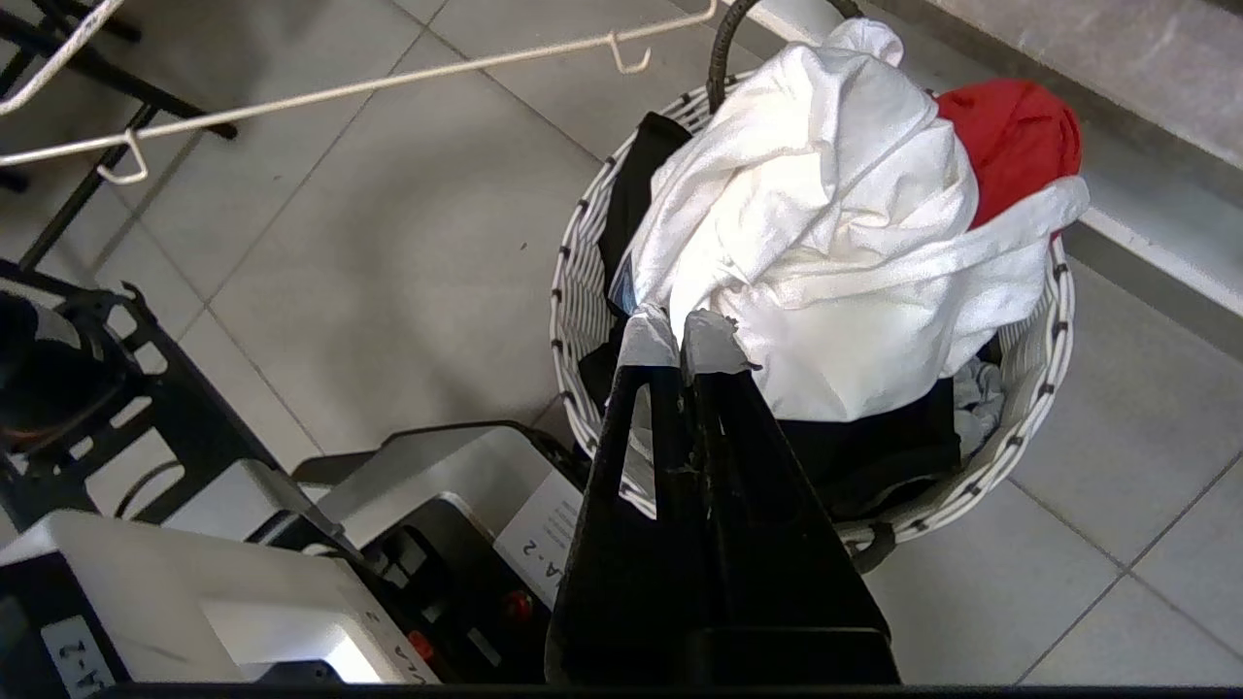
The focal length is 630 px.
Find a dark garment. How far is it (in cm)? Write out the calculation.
Location: (662, 134)
Opposite edges: (600, 249), (671, 120)
Span in the image = √((671 − 600)² + (249 − 120)²) = 147 px
Actual span ≈ 12.0 cm
Distance = focal length × actual span ÷ span in the image = 630 × 12.0 ÷ 147 = 51.4 cm
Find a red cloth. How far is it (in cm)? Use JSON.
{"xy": [1016, 124], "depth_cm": 37.9}
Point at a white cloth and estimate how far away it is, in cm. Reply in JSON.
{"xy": [804, 236], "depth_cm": 32.6}
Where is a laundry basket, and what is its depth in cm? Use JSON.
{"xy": [1037, 338], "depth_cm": 41.1}
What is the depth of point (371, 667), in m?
0.342
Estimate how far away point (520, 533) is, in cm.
57.5
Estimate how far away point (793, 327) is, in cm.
36.2
